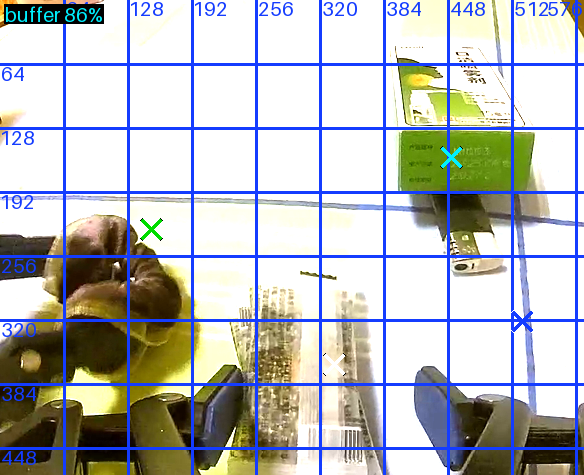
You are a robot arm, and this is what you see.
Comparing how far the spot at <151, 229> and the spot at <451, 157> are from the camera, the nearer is the spot at <451, 157>.
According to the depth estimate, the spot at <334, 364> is 13.9 centimeters from the camera.
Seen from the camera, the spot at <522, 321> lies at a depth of 17.4 centimeters.
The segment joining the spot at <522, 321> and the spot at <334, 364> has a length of 8.7 centimeters.
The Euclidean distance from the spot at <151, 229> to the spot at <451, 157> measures 14.9 centimeters.
